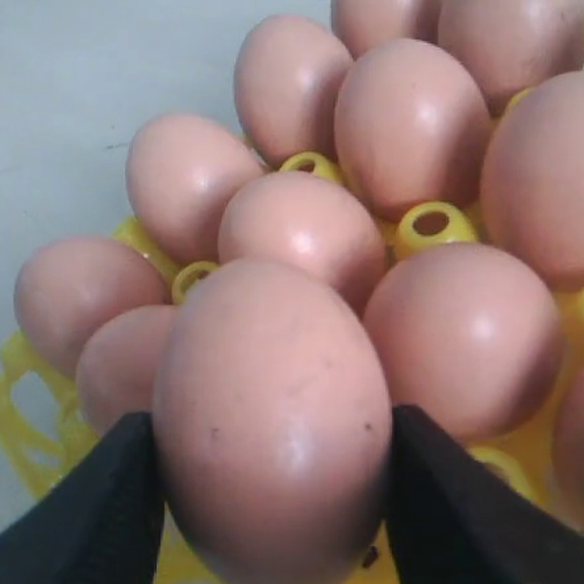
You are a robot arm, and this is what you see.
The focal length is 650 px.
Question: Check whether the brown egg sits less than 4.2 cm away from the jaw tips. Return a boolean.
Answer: True

